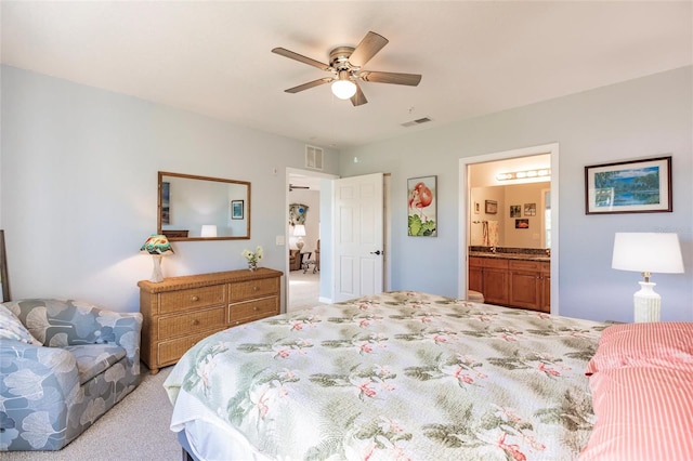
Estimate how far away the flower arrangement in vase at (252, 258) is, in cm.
377.1
